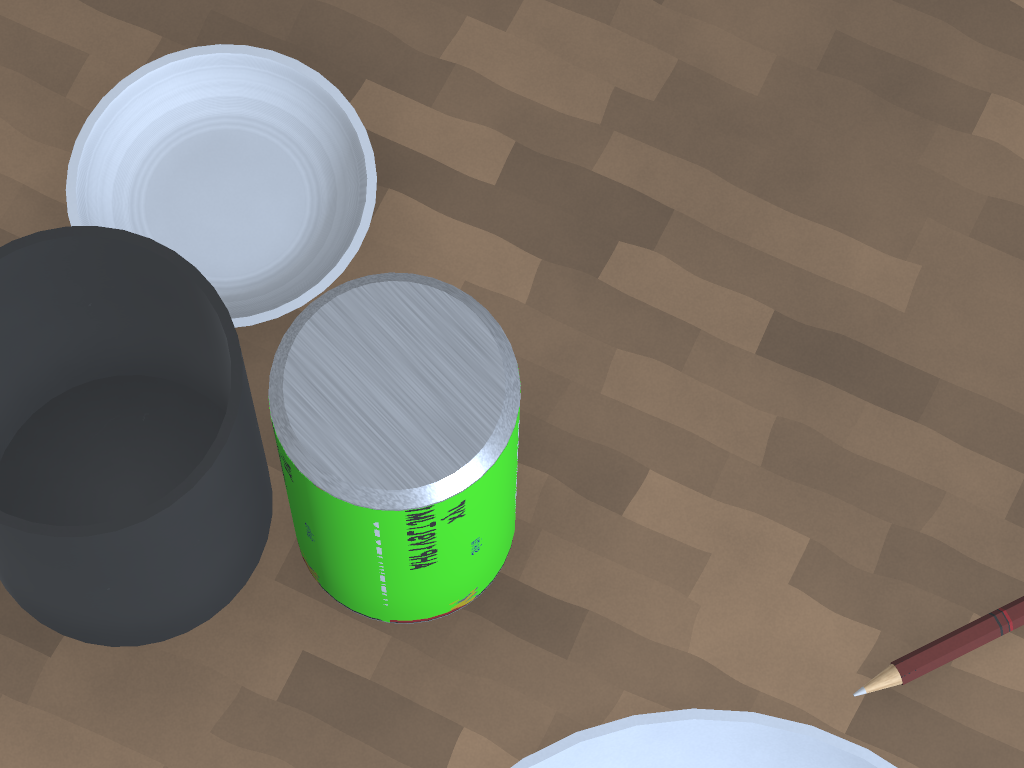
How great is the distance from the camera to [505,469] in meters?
0.745

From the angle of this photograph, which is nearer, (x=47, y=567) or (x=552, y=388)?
(x=47, y=567)

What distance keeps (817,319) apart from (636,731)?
15.9 cm

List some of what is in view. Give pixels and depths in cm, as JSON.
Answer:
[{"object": "bowl", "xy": [231, 173], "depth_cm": 87.6}]

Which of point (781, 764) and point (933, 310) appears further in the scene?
point (933, 310)

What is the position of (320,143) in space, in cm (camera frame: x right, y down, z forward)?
(-6.0, -7.5, 87.5)

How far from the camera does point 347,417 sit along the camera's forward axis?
28.50 inches

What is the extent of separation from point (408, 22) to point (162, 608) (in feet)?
0.712

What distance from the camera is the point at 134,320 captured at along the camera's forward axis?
0.807 m

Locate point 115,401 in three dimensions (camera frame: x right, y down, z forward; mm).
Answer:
(-121, 5, 850)

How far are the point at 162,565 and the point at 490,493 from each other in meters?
0.094

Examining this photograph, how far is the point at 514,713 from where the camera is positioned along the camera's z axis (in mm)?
822

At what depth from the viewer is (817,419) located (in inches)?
33.64

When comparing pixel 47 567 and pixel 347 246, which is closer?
pixel 47 567

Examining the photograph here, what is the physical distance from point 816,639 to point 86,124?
27.4cm

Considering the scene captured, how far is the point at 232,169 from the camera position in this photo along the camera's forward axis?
87.6 cm

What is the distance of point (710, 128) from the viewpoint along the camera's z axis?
0.887 meters

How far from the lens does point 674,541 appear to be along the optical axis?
84.1cm
